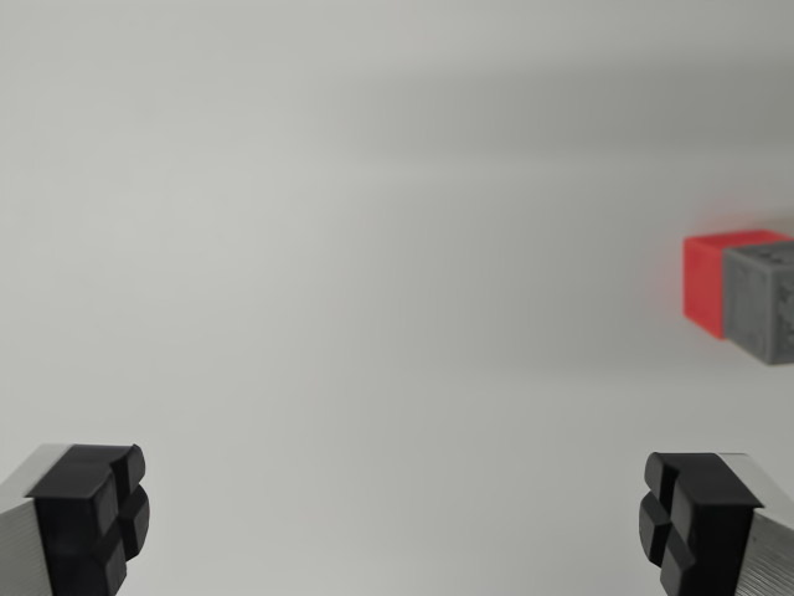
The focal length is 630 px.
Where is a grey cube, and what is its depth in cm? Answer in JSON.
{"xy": [757, 272], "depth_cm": 33.4}
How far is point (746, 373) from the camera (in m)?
0.447
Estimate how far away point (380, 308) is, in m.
0.440
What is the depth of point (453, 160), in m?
0.413
